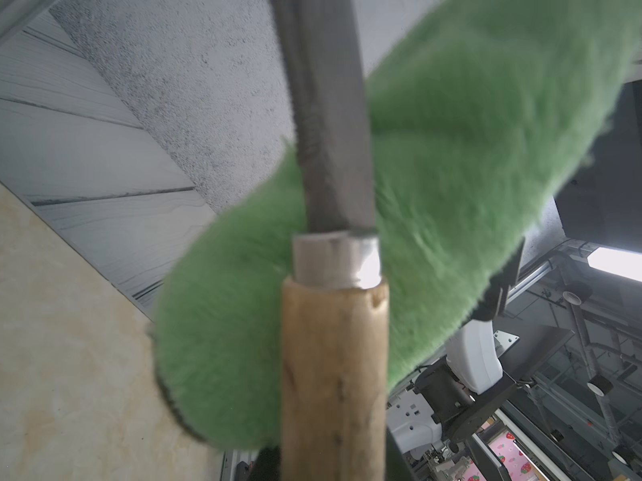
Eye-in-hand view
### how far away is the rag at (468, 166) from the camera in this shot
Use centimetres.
Depth: 5.7 centimetres.

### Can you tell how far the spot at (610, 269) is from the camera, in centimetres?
59.0 centimetres or so.

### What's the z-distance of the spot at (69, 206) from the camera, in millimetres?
Depth: 490 millimetres.

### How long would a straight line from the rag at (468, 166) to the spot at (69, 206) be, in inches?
~25.7 inches

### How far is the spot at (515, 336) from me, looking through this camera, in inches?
The camera is 26.3 inches from the spot at (515, 336).

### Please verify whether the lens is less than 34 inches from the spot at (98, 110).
yes

